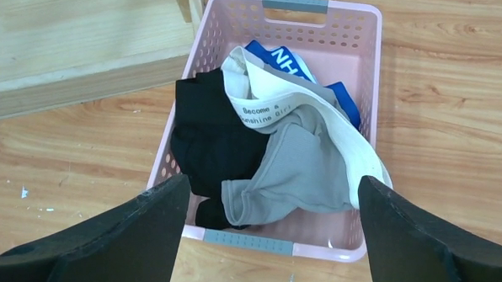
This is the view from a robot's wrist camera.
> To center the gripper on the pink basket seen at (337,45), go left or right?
right
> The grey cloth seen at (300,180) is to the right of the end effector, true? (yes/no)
Yes
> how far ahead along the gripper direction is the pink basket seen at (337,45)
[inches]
12.8
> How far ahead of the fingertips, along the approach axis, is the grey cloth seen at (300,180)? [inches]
3.8
